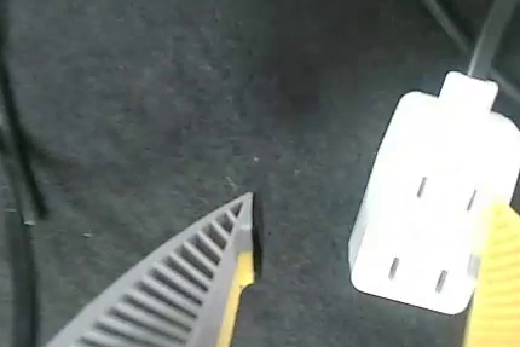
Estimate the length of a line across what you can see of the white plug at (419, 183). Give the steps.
Physical size ≈ 2.6 cm
Edges: (373, 169), (486, 205)
Size in pixels = √((486 - 373)² + (205 - 169)²) = 119 px
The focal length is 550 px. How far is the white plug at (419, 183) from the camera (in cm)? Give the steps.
Distance from the camera = focal length × physical size / size in pixels = 550 × 2.6 / 119 = 12.0 cm
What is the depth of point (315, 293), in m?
0.158
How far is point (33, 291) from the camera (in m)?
0.166
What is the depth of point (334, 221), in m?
0.152
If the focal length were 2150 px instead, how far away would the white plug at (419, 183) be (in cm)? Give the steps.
Distance from the camera = focal length × physical size / size in pixels = 2150 × 2.6 / 119 = 47.0 cm
